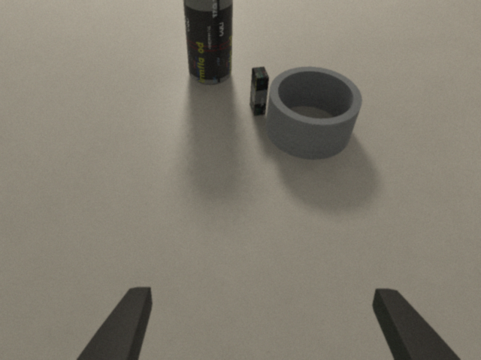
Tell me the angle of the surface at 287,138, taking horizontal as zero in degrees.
90 degrees
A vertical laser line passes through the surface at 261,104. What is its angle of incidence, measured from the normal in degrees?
90 degrees
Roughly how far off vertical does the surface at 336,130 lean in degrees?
0 degrees
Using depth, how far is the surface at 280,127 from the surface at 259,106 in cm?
6cm
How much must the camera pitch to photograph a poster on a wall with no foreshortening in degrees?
50 degrees
